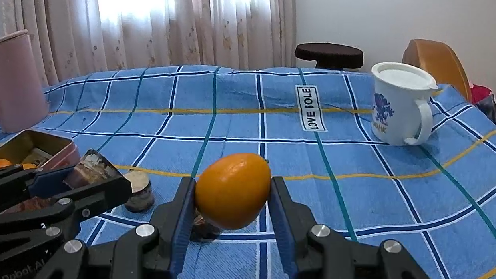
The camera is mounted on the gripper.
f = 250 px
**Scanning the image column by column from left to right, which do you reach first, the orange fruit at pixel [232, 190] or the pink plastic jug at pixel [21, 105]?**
the pink plastic jug

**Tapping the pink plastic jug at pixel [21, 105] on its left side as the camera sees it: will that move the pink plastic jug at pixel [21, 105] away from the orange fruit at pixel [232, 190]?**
no

